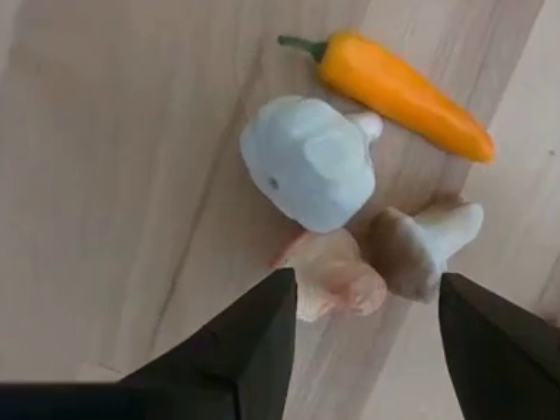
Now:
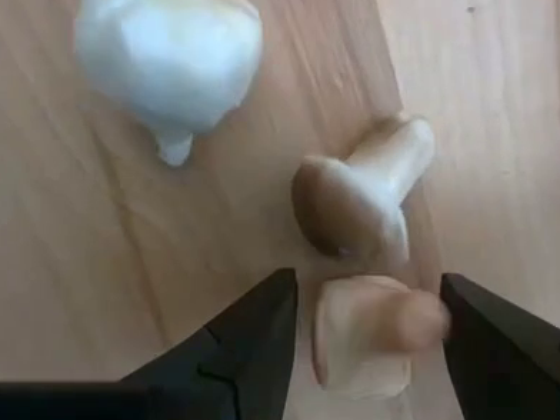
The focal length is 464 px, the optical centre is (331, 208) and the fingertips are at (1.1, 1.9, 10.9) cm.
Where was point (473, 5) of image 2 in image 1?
[555, 151]
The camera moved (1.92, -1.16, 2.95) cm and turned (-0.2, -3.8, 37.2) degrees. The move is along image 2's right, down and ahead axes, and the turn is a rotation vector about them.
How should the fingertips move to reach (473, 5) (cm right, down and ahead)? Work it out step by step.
Match in image 1: (555, 151)
Lens distortion: small
Corrected for the turn = (555, 151) rotated by (0.2, 3.8, -37.2) degrees = (508, 10)
Disparity in x = 508 - 473 = 35 px
Pixels from centre = 508 - 331 = 177 px
Depth = (focal length * move right - pixels from centre * move ahead) / disparity = (464 * 1.92 - 177 * 2.95) / 35 = (890.88 - 522.15) / 35 = 368.73 / 35 = 10.5 cm
Right of the camera = (x - centre x) * depth / focal length = (473 - 331) * 10.5 / 464 = 3.2 cm
Down from the camera = (y - centre y) * depth / focal length = (5 - 208) * 10.5 / 464 = -4.6 cm
From the fingertips = (right, down, depth) - fingertips = (3.2, -4.6, 10.5) - (1.1, 1.9, 10.9) = (2.1, -6.5, -0.4) cm
Between the fingers? no
